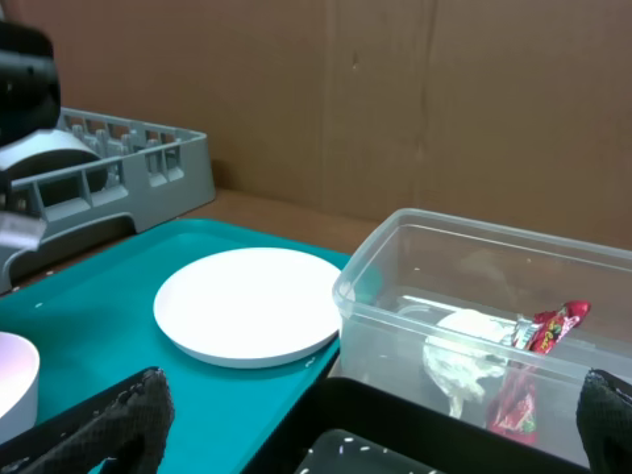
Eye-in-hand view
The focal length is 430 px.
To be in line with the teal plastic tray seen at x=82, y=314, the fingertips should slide 277 millimetres left.
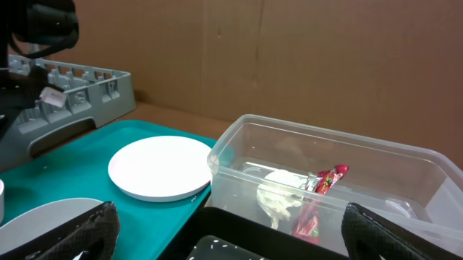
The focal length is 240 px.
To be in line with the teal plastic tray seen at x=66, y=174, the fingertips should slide 274 millimetres left.
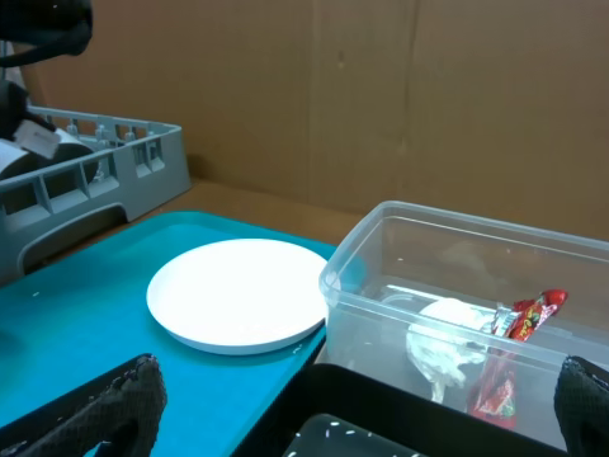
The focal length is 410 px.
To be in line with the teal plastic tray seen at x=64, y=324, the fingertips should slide 270 millimetres left.
